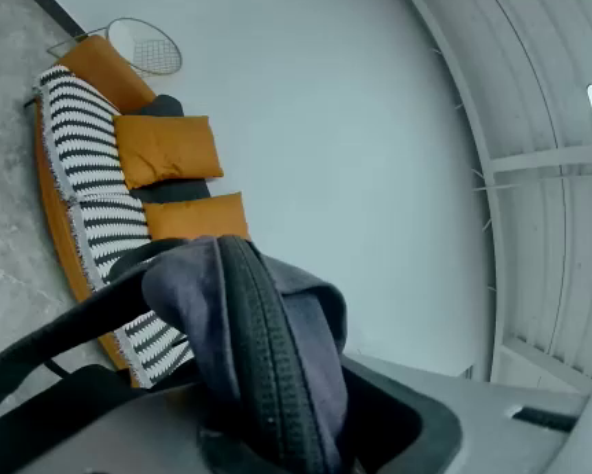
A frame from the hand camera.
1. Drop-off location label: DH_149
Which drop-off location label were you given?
The drop-off location label is DH_149.
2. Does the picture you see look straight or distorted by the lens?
It looks distorted, with straight edges curving as they would through a wide-angle lens.
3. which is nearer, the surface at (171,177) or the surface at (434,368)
The surface at (171,177).
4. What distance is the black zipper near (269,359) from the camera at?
~0.06 m.
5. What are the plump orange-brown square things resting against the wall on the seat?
They are cushions on a couch.
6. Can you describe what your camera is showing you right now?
I see a tilted wide-angle view of a room with a couch covered by a black and white patterned throw, a pale wall, a ribbed ceiling, and a dark grey fabric item with a zipper close to me.
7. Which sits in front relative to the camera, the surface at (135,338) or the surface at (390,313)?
The surface at (135,338).
